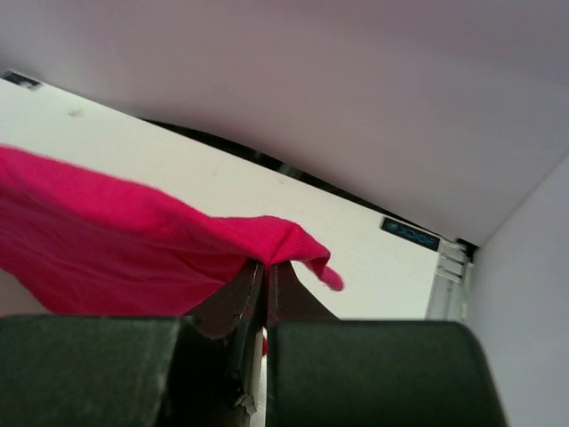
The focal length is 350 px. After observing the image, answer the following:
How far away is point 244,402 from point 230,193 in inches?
24.30

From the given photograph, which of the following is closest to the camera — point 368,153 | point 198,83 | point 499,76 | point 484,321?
point 499,76

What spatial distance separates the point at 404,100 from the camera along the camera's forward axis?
51.3cm

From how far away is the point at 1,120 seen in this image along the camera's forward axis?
757 millimetres

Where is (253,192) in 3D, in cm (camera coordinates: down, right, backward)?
(-5.1, -6.0, -67.8)

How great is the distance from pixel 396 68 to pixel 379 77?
2.9cm

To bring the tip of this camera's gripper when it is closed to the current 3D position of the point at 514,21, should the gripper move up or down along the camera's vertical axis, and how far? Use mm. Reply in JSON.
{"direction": "up", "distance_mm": 238}

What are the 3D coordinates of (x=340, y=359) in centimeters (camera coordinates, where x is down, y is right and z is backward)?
(1.3, 0.5, -3.1)

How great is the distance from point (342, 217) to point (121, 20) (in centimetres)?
55.9

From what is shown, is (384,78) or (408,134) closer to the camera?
(384,78)

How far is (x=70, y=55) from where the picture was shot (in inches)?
30.01

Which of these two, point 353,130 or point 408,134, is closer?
point 408,134

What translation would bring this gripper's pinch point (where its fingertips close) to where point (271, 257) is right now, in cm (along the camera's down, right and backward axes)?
(-0.3, 0.2, 2.6)

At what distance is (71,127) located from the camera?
0.76 m

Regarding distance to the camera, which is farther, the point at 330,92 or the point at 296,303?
the point at 330,92

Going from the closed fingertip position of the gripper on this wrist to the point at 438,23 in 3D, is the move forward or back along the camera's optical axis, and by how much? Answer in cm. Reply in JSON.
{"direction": "forward", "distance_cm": 27.3}

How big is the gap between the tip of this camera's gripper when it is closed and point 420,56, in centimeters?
43.0

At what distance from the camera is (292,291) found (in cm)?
9.6

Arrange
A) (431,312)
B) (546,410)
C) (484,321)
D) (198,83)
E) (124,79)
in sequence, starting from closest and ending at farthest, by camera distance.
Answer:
1. (546,410)
2. (484,321)
3. (431,312)
4. (198,83)
5. (124,79)

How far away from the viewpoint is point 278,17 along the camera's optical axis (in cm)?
51.6

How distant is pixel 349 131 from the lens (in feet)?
1.97

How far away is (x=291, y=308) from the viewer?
8.4cm

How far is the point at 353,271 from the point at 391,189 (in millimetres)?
177

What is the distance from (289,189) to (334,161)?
0.10m

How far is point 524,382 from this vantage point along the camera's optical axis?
14.33 inches

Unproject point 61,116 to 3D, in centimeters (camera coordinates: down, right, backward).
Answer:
(-23.0, -50.4, -77.9)

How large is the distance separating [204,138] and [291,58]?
31.7cm
